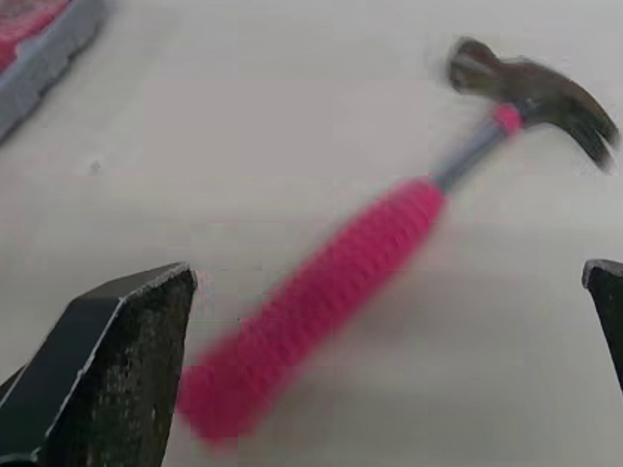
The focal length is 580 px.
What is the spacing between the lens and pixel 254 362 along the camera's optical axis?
0.160 m

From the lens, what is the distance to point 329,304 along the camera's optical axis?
171 mm

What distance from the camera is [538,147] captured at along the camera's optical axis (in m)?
0.217

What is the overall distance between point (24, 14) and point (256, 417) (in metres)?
0.226

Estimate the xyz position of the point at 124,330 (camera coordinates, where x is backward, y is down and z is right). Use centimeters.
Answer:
(-7.1, 1.2, -2.3)

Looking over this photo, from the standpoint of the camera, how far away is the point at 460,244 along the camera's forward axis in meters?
0.189

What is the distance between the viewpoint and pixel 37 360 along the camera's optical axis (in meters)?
0.063

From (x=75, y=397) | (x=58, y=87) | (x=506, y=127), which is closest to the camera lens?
(x=75, y=397)

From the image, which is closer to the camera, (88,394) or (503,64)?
(88,394)

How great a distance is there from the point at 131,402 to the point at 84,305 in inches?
0.52

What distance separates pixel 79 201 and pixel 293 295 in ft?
0.337

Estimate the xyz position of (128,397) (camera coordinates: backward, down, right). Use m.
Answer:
(-0.071, 0.020, -0.022)

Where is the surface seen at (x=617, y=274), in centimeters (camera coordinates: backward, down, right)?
(-8.9, 0.6, 4.8)

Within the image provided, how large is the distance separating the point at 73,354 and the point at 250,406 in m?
0.095

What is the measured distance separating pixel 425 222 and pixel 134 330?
12.8 centimetres

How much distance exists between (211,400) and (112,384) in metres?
0.090

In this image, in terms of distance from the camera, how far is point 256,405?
0.153 m

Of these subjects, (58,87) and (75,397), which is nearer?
(75,397)

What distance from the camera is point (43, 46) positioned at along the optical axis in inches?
10.22

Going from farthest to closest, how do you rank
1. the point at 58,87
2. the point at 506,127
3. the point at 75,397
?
the point at 58,87, the point at 506,127, the point at 75,397

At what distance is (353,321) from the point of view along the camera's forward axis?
6.86 inches

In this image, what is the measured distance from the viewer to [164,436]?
0.083 metres
